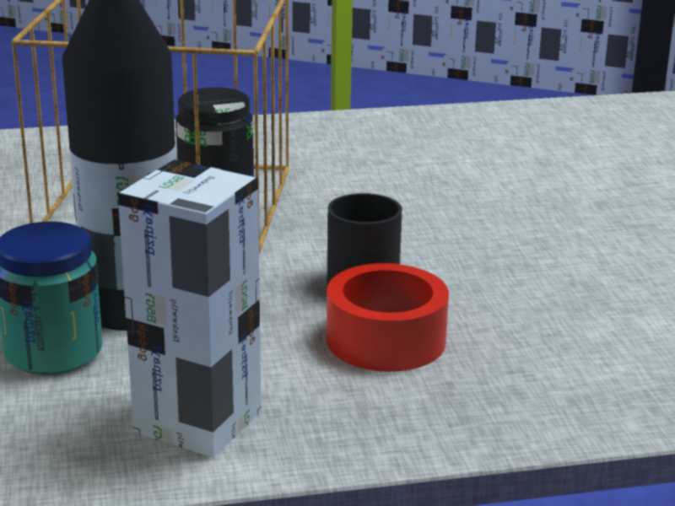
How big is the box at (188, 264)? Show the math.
True span ≈ 21.2 cm
Endpoints: (187, 162), (192, 450)
Span in pixels = √((192 − 187)² + (450 − 162)²) = 288 px
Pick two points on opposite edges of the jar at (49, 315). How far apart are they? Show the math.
True span ≈ 12.4 cm
Endpoints: (42, 222), (54, 373)
Span in pixels = √((54 − 42)² + (373 − 222)²) = 151 px
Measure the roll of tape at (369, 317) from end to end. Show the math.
True span ≈ 10.0 cm
Endpoints: (326, 317), (447, 317)
Span in pixels = 447 − 326 = 121 px
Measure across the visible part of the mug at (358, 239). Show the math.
True span ≈ 6.5 cm
Endpoints: (328, 239), (400, 240)
Span in pixels = √((400 − 328)² + (240 − 239)²) = 72 px
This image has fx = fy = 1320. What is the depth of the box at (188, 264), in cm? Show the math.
Depth = focal length × true span ÷ span in pixels = 1320 × 21.2 ÷ 288 = 97.2 cm
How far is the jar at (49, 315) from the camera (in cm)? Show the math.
Depth = focal length × true span ÷ span in pixels = 1320 × 12.4 ÷ 151 = 108.4 cm
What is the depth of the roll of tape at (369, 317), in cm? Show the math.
Depth = focal length × true span ÷ span in pixels = 1320 × 10.0 ÷ 121 = 109.1 cm
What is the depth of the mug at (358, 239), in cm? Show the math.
Depth = focal length × true span ÷ span in pixels = 1320 × 6.5 ÷ 72 = 119.2 cm
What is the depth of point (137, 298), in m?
0.938
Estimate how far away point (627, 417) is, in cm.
102.5
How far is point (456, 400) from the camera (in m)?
1.043
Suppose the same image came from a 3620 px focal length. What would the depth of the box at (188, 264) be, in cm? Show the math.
Depth = focal length × true span ÷ span in pixels = 3620 × 21.2 ÷ 288 = 266.5 cm
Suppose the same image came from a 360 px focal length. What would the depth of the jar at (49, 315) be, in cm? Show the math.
Depth = focal length × true span ÷ span in pixels = 360 × 12.4 ÷ 151 = 29.6 cm
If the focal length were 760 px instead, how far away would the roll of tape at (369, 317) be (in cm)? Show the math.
Depth = focal length × true span ÷ span in pixels = 760 × 10.0 ÷ 121 = 62.8 cm
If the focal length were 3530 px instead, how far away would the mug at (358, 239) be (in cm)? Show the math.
Depth = focal length × true span ÷ span in pixels = 3530 × 6.5 ÷ 72 = 318.7 cm
